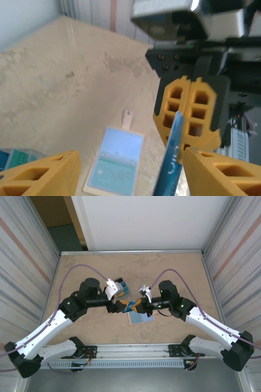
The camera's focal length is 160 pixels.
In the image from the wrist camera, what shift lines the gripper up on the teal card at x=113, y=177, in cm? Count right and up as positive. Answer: -3.4, -23.5
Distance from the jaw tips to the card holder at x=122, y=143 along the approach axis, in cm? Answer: 23.4
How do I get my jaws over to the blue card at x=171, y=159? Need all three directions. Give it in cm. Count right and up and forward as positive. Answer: 2.9, -1.7, 1.2
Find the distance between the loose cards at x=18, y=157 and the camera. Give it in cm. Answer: 30.9
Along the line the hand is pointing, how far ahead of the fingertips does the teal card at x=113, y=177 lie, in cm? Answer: 16.1
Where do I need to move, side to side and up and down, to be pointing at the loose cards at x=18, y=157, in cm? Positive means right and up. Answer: -21.9, -17.1
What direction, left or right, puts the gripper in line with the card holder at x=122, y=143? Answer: left
